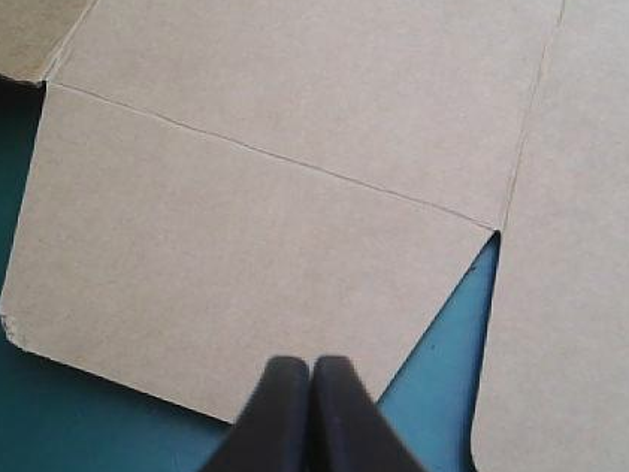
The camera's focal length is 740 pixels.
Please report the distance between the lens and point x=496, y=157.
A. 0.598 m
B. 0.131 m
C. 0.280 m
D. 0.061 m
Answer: C
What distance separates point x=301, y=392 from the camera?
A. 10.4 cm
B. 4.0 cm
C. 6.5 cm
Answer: A
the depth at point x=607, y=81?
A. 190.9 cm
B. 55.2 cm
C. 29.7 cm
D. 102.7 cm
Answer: C
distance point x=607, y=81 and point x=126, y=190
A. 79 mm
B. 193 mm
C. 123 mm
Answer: B
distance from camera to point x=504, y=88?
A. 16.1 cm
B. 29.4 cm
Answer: B
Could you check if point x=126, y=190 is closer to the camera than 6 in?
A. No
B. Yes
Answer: A
